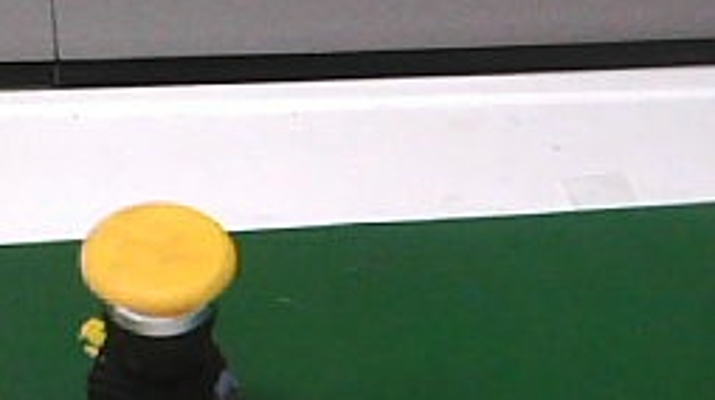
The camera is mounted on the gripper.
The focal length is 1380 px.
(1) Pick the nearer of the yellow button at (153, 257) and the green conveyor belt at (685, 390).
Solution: the yellow button
